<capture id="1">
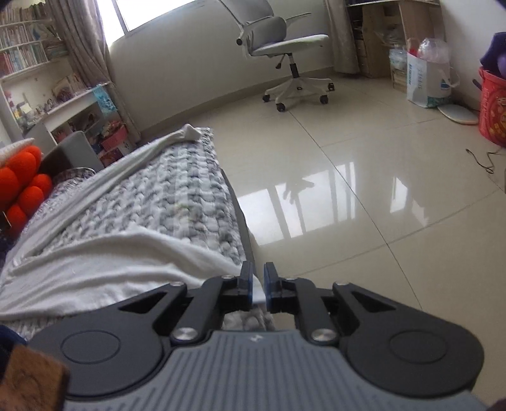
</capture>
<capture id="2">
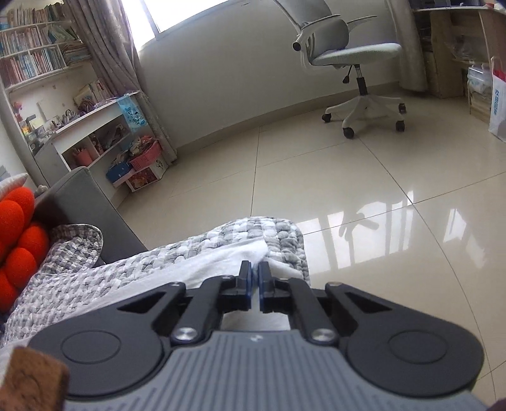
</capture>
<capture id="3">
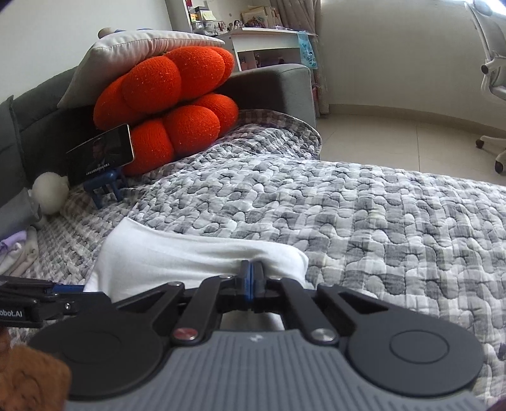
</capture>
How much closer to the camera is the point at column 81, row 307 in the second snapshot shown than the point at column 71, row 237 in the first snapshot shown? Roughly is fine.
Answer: 3 inches.
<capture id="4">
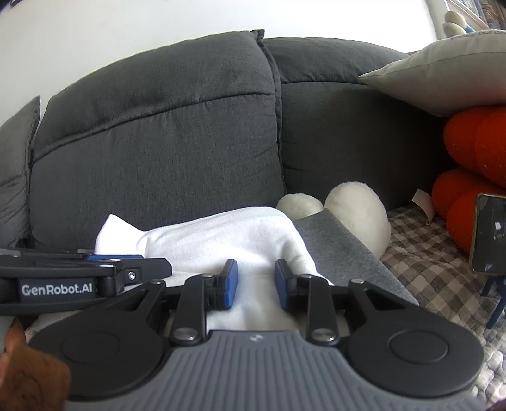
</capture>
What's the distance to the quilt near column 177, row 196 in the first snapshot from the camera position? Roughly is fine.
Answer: 11 inches.
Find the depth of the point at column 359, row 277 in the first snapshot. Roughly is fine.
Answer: 20 inches.
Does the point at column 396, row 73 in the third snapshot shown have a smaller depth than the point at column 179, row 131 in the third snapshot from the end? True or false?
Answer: True.
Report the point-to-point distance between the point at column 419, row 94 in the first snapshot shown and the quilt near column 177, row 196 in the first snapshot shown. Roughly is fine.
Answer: 57 inches.
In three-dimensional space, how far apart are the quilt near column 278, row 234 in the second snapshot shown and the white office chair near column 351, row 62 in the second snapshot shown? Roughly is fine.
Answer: 44 inches.
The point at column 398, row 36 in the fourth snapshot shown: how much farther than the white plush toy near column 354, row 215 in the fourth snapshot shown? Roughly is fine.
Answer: 13 inches.
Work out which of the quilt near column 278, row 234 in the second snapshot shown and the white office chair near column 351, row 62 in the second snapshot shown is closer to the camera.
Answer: The quilt.
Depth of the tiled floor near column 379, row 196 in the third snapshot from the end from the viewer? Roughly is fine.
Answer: 30 inches.
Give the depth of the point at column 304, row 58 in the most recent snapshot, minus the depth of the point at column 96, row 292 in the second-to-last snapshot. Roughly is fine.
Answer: 10 inches.
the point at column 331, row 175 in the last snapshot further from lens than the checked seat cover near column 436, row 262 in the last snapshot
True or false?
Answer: True.
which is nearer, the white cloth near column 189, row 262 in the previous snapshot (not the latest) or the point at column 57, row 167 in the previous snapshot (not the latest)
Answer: The white cloth near column 189, row 262 in the previous snapshot (not the latest).
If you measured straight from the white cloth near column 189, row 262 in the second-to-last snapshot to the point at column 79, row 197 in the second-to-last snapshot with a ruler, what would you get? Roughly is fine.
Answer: 17 inches.
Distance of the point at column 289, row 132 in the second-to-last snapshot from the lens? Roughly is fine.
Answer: 21 inches.
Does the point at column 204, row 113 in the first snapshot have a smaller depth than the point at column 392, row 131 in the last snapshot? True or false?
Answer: False.
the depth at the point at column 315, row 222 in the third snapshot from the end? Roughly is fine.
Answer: 31 inches.
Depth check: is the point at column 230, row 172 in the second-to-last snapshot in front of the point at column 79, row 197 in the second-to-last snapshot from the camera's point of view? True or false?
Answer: True.
